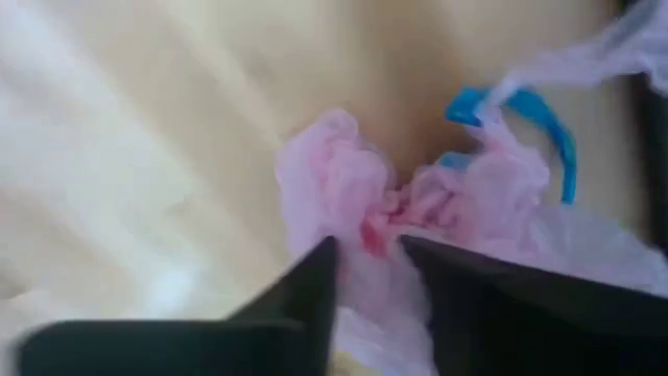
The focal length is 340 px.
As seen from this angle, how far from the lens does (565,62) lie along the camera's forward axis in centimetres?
13.4

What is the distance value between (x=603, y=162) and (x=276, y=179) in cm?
15.9

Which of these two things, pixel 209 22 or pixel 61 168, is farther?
pixel 61 168

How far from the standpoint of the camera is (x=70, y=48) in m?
0.14

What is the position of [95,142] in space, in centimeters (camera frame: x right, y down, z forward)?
(-11.6, -2.3, 16.1)

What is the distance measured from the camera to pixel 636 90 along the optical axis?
0.464 ft

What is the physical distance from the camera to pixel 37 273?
0.21 meters

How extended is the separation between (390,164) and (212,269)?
4.92 inches

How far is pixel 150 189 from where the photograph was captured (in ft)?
0.57

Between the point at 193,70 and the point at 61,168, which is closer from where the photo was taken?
the point at 193,70

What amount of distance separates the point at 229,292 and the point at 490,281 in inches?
7.24

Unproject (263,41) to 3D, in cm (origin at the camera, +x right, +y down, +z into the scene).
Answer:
(-2.8, -5.8, 13.2)

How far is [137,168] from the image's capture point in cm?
16.8

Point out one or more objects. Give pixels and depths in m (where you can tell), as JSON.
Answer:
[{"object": "blue drawstring", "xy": [532, 115], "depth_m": 0.153}, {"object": "bag", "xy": [419, 204]}]

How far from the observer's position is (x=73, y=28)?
13.4 centimetres

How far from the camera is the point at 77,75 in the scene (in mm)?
144

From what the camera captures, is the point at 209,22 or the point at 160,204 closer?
the point at 209,22

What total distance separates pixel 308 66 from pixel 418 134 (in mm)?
55
